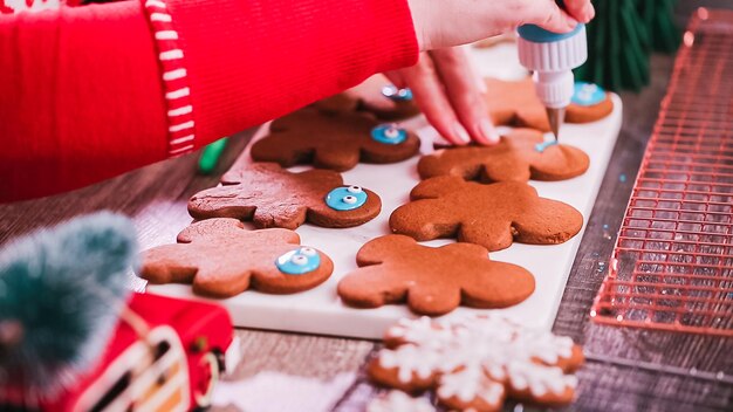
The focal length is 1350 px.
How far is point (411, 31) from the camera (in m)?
0.796
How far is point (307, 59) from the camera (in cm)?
78.2
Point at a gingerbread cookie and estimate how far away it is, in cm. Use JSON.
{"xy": [432, 276], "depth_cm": 73.5}
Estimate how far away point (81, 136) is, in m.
0.730
